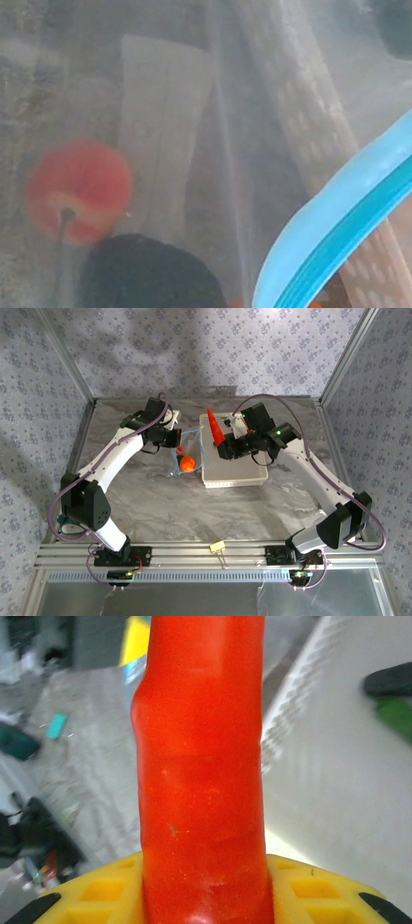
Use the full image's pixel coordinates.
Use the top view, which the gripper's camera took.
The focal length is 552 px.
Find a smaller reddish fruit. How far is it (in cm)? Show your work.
Location: (79, 185)
Edge pixels: (32, 173), (128, 207)
Size in pixels = √((128 - 32)² + (207 - 173)²) = 102 px
True size ≈ 4.7 cm
Depth = focal length × true size / size in pixels = 552 × 4.7 / 102 = 25.4 cm
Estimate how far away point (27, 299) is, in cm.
25.0
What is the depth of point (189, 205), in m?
0.271
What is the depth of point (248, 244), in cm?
27.7
